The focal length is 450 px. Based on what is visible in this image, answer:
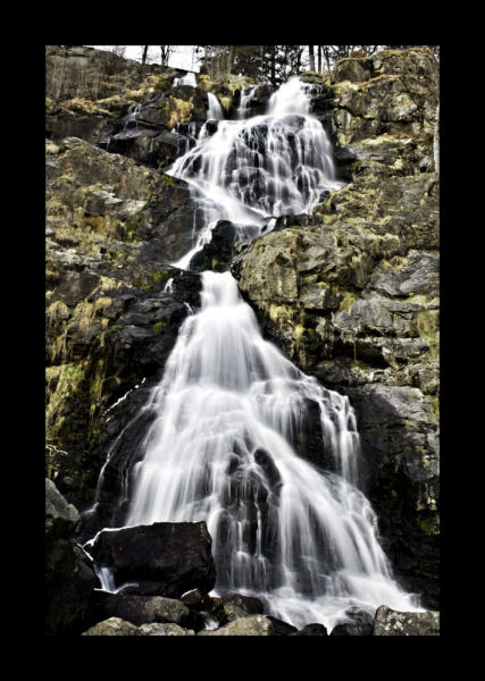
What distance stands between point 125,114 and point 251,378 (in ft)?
55.0

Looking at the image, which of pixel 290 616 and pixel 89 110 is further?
pixel 89 110

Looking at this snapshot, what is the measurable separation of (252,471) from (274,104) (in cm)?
2015

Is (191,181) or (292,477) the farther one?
(191,181)

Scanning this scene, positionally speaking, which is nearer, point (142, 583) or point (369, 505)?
point (142, 583)

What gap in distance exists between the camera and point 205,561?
20.1 ft

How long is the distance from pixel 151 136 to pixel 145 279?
32.0 feet

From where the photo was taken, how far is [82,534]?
7590 millimetres

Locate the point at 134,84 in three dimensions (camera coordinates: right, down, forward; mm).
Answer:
(-5570, -13222, 23344)

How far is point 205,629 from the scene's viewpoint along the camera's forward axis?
5160 mm

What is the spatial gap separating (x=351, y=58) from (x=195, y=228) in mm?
13769

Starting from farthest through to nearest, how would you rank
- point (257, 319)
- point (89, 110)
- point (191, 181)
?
point (89, 110) → point (191, 181) → point (257, 319)

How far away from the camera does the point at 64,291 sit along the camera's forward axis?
449 inches

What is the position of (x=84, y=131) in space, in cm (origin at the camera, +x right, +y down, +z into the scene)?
(-711, -944, 2038)

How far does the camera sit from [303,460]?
28.6ft

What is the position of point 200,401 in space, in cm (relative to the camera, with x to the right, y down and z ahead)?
(-90, 129, 963)

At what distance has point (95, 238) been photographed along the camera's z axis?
1403 cm

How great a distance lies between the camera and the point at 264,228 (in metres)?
14.5

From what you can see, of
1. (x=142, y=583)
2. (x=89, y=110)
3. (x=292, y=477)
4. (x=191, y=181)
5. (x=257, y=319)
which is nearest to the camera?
(x=142, y=583)

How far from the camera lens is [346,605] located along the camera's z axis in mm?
6473

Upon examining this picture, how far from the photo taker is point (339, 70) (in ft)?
73.6

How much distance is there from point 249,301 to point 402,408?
4.74 metres

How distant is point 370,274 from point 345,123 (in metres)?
11.2
